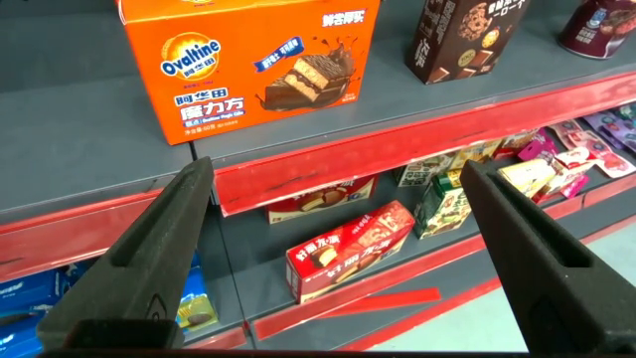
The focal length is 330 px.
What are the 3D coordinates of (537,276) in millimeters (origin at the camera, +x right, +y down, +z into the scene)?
(54, 24, 79)

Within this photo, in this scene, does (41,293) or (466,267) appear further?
(466,267)

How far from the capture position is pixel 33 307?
432mm

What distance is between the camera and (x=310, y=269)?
50.1cm

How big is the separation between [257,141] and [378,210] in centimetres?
36.1

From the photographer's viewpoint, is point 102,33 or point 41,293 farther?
point 41,293

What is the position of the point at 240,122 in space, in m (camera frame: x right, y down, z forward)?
(-0.062, -0.044, 0.263)

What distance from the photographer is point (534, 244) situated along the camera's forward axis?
8.1 centimetres

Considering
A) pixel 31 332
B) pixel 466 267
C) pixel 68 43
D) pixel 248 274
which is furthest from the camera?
pixel 466 267

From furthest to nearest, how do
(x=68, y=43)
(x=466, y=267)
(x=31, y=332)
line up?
(x=466, y=267), (x=31, y=332), (x=68, y=43)

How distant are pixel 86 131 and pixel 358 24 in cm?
22.9

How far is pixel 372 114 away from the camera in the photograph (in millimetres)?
291

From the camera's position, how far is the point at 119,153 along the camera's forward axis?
24.5 centimetres

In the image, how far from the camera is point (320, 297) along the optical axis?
572mm

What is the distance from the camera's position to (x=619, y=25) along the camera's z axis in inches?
13.84

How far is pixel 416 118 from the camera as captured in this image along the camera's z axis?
0.983 feet

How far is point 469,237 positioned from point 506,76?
0.41m

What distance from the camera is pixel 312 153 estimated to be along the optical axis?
270mm

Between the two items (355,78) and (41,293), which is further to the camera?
(41,293)

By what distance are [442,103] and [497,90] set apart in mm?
68

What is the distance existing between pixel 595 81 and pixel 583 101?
0.079ft

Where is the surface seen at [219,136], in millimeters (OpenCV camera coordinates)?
(-79, -33, 261)

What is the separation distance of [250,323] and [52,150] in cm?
41.8
